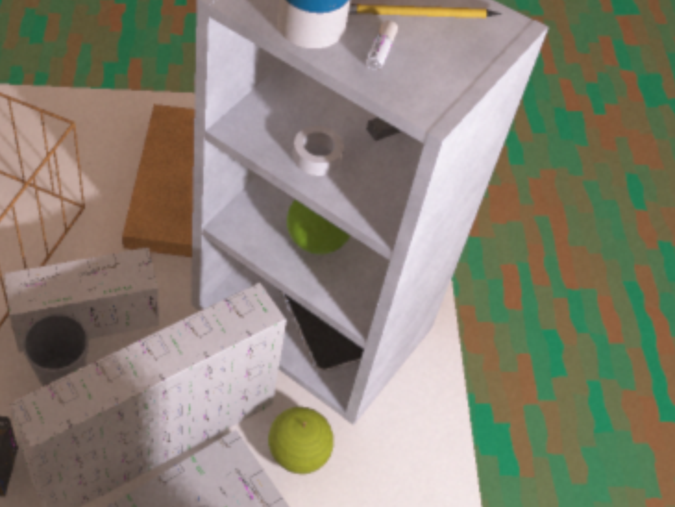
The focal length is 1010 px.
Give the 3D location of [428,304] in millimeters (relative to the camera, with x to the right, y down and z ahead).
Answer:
(103, 58, 1206)

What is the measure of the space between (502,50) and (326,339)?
1.673ft

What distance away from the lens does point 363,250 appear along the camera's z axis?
1167mm

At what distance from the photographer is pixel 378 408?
1264 mm

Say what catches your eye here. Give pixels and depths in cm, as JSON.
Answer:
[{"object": "battery", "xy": [381, 45], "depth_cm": 85.4}, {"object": "box", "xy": [87, 293], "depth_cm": 119.4}]

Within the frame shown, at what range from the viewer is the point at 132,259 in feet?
4.031

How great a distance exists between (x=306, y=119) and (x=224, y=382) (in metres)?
0.301

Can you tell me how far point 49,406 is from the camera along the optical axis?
98.8 cm

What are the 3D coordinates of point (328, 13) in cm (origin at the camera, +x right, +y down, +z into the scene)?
(-0.7, -19.9, 83.3)

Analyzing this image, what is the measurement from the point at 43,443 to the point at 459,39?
54.5 centimetres

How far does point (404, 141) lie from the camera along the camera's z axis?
1.042 metres

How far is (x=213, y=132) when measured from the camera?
1018mm

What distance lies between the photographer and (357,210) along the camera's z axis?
0.984 m

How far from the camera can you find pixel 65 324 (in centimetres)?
119.2
